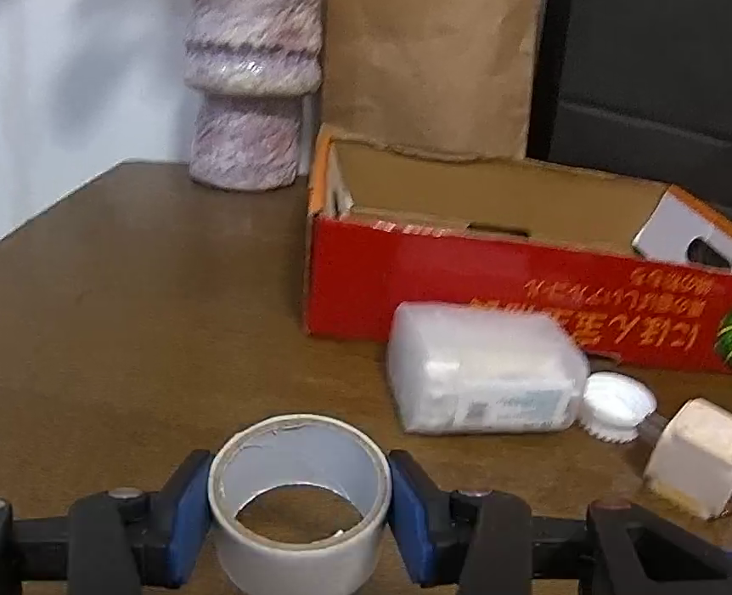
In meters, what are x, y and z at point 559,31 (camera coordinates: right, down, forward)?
(0.184, -0.246, 0.537)

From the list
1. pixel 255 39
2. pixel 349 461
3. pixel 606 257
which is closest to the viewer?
pixel 349 461

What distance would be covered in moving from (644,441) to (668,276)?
0.100m

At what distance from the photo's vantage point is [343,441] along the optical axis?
0.494 feet

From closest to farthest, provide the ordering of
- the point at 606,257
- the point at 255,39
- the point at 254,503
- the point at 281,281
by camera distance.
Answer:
the point at 254,503
the point at 606,257
the point at 281,281
the point at 255,39

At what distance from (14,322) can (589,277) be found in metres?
0.326

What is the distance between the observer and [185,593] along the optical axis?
18.6cm

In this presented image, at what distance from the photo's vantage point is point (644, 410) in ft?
0.966

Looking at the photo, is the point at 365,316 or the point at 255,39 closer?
the point at 365,316

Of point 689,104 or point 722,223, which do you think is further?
point 689,104

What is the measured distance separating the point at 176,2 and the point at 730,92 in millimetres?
581

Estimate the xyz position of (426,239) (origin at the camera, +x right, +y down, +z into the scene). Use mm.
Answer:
(31, -30, 325)

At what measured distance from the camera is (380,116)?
0.602 meters

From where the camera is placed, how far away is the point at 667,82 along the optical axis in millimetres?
521

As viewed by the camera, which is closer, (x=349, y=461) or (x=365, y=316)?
(x=349, y=461)

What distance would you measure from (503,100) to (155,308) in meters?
0.388

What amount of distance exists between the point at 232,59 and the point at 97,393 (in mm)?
355

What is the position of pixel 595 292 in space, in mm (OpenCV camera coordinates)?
(130, -3, 342)

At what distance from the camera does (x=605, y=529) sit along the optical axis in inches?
3.50

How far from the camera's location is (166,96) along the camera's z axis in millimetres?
665

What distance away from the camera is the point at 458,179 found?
54.4cm

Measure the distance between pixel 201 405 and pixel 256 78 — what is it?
34.7 cm

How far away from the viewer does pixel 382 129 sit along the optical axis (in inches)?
23.82
